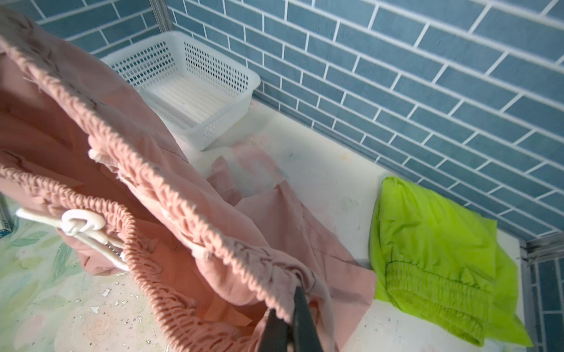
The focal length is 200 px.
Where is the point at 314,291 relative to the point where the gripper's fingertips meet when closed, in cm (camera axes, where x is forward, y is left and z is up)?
(0.9, -1.5, -0.3)

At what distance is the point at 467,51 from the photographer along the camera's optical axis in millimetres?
339

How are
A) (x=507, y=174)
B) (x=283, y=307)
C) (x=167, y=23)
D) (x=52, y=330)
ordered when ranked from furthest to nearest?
(x=167, y=23)
(x=507, y=174)
(x=52, y=330)
(x=283, y=307)

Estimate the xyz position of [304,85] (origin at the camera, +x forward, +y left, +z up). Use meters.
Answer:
(0.553, -0.052, 0.252)

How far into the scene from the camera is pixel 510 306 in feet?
1.26

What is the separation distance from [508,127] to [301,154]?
1.378 ft

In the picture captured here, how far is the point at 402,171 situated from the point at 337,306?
0.39m

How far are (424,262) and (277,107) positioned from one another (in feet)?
1.82

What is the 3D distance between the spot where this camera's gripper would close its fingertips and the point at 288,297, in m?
0.01

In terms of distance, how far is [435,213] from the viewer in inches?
17.44

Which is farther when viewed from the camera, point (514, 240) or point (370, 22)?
point (514, 240)

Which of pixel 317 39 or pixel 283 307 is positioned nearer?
pixel 283 307

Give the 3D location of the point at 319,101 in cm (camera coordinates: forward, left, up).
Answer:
(56.1, -9.5, 21.5)

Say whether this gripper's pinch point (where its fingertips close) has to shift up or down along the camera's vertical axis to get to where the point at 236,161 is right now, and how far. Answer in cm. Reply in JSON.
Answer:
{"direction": "up", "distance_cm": 10.1}

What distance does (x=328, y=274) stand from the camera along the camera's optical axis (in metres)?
0.40

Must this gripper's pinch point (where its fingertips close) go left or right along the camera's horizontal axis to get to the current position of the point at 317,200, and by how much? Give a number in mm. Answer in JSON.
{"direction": "right", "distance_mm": 79}

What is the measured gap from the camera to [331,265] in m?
0.41

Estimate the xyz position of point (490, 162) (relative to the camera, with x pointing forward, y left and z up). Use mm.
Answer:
(434, -447, 42)

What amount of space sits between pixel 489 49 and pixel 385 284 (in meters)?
0.42

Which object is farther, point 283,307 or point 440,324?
point 440,324

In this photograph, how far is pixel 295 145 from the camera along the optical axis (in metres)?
0.57

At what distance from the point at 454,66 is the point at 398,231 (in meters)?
0.31

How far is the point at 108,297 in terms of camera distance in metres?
0.34

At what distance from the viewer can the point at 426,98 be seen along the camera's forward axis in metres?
0.42

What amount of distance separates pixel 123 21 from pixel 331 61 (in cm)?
60.3

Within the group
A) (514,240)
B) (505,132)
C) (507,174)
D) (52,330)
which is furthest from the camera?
(514,240)

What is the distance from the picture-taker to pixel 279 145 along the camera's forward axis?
561 millimetres
